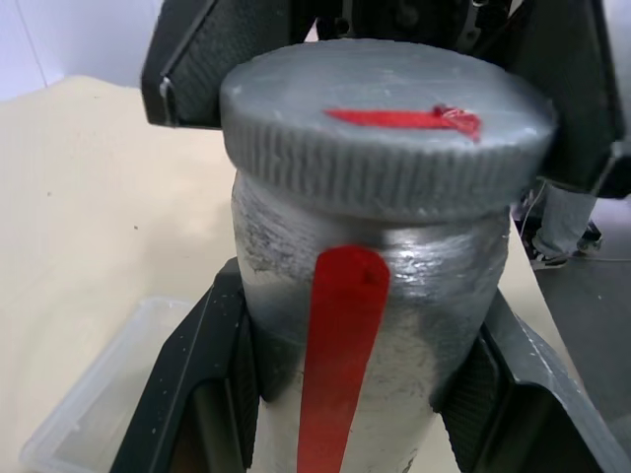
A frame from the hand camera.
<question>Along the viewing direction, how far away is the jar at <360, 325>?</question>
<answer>I'd say 5.6 centimeters.</answer>
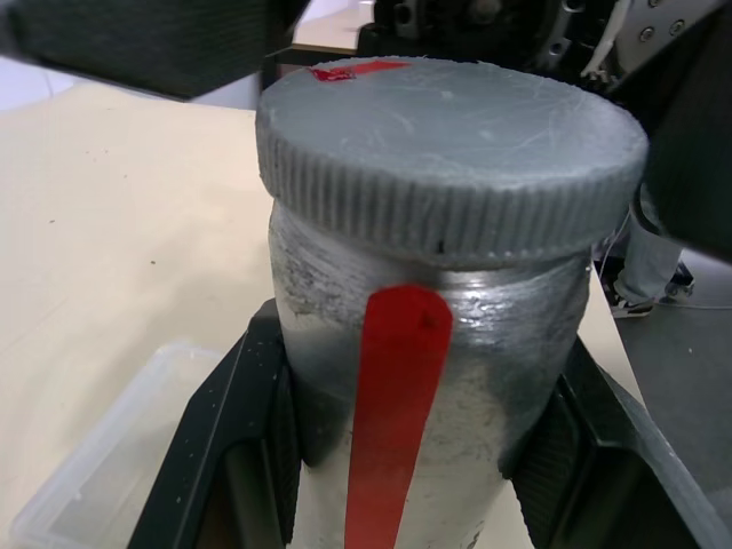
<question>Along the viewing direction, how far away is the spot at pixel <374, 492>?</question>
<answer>I'd say 6.9 centimeters.</answer>
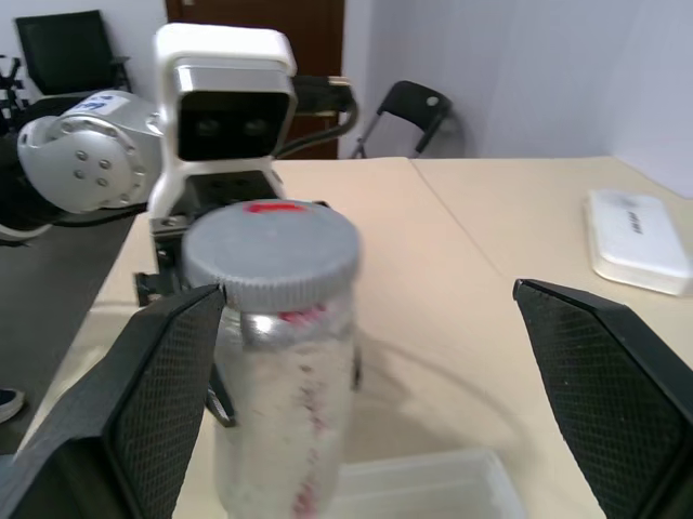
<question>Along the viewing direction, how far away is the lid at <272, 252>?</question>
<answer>I'd say 11.6 centimeters.</answer>
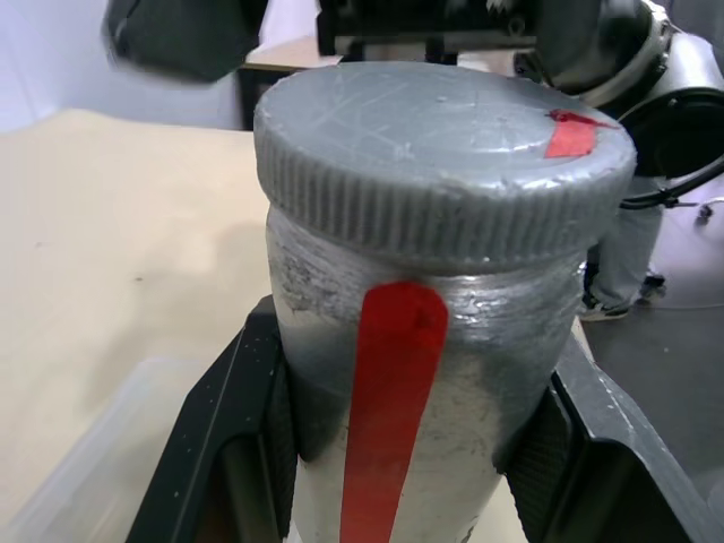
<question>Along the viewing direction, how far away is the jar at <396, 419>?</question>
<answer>I'd say 5.9 centimeters.</answer>
